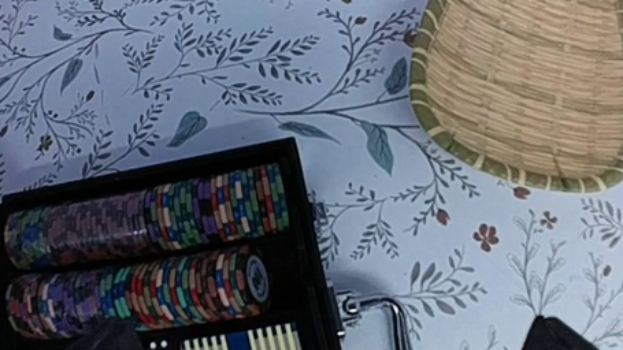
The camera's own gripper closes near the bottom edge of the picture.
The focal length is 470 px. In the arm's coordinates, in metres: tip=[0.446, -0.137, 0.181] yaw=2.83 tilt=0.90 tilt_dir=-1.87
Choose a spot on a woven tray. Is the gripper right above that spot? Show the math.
Woven tray: pixel (527, 71)
Where the gripper would land: (334, 334)
Error right in the image ~ 0.139 m
Error up in the image ~ 0.171 m
Image right, in the arm's axes = (cos(yaw), sin(yaw)) = (cos(2.83), sin(2.83)) = (-0.952, 0.307)
Image up, in the arm's axes = (-sin(yaw), cos(yaw)) = (-0.307, -0.952)
Move = error right * image right + error up * image up = 0.139 * (-0.952, 0.307) + 0.171 * (-0.307, -0.952) = (-0.185, -0.120) m
Target = tip + move = (0.446, -0.137) + (-0.185, -0.120) = (0.261, -0.257) m
Distance to move = sqrt((-0.185)**2 + (-0.120)**2) = 0.221 m
Lined up (within 0.02 m)? 0.221 >= 0.02, so no
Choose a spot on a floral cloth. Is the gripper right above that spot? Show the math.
Floral cloth: pixel (189, 40)
Where the gripper would land: (334, 334)
Error right in the image ~ -0.110 m
Error up in the image ~ 0.204 m
Image right, in the arm's axes = (cos(yaw), sin(yaw)) = (cos(2.83), sin(2.83)) = (-0.952, 0.307)
Image up, in the arm's axes = (-sin(yaw), cos(yaw)) = (-0.307, -0.952)
Move = error right * image right + error up * image up = -0.110 * (-0.952, 0.307) + 0.204 * (-0.307, -0.952) = (0.042, -0.228) m
Target = tip + move = (0.446, -0.137) + (0.042, -0.228) = (0.488, -0.365) m
Distance to move = sqrt(0.042**2 + (-0.228)**2) = 0.232 m
Lined up (within 0.02 m)? 0.232 >= 0.02, so no
